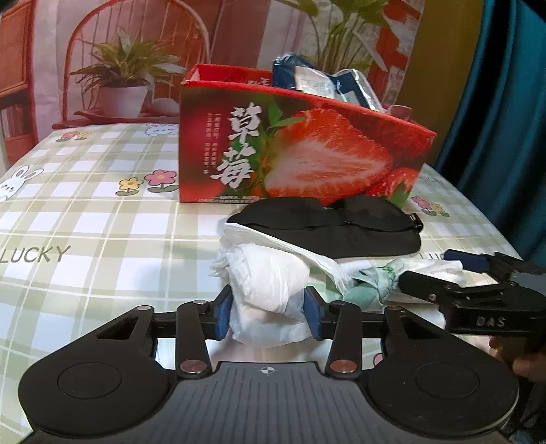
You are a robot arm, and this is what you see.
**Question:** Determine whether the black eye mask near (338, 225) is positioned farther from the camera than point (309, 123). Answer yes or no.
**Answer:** Yes.

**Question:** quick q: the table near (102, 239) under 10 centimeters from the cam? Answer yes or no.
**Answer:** No.

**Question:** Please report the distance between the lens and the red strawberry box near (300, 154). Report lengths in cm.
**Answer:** 23.8 centimeters or so.

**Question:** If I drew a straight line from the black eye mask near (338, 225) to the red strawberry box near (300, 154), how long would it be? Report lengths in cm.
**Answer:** It comes to 8.1 centimeters.

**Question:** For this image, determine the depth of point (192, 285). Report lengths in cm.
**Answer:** 18.2 centimeters, roughly.

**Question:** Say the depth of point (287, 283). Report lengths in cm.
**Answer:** Estimated at 13.9 centimeters.

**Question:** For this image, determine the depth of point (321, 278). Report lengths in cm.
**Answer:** 15.4 centimeters.

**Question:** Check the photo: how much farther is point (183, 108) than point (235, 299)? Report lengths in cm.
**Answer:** Approximately 5.6 centimeters.

